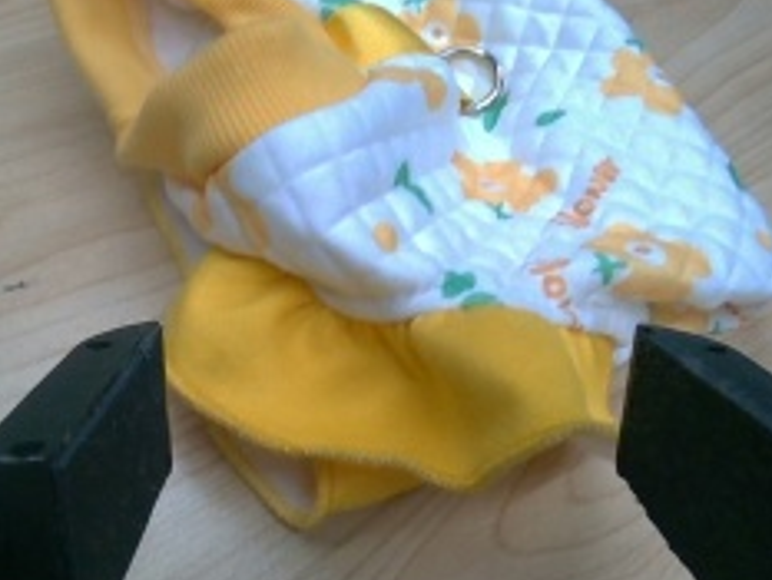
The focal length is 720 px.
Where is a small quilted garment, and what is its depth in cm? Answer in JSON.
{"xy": [448, 193], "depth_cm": 17.0}
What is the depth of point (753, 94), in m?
0.26
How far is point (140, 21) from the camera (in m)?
0.19
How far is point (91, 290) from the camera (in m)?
0.17
